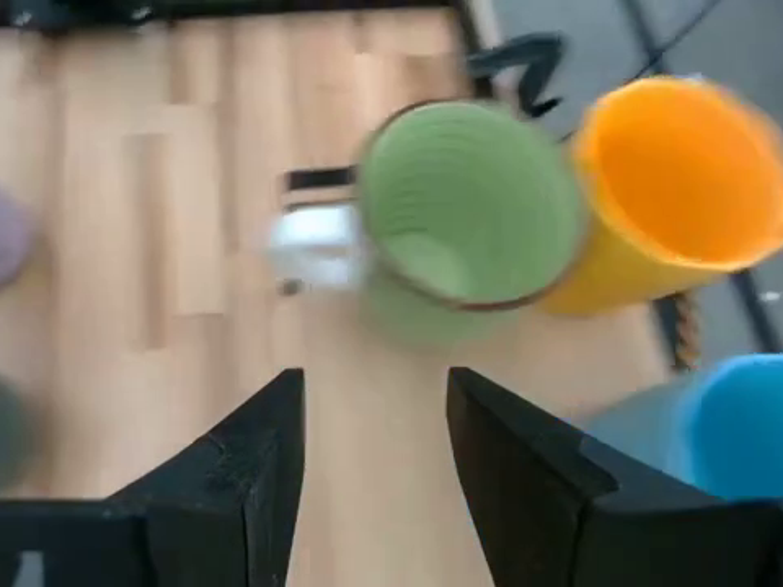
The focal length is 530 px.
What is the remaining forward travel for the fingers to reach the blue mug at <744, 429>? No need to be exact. 8 centimeters
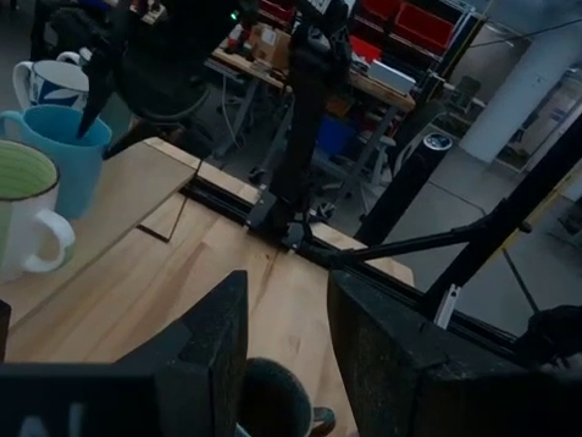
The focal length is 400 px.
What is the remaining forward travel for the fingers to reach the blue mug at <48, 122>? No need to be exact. 33 centimeters
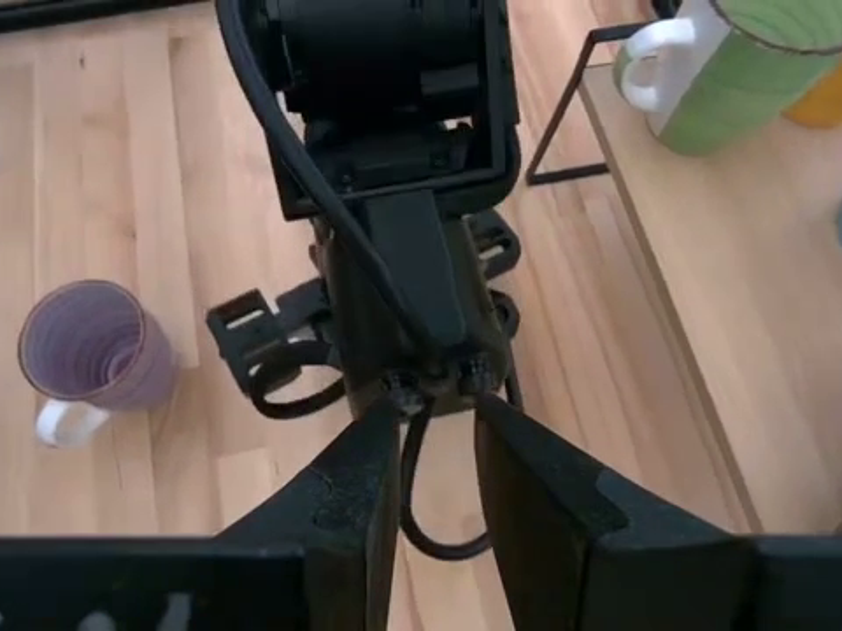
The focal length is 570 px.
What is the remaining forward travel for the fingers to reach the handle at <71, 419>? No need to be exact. 25 centimeters
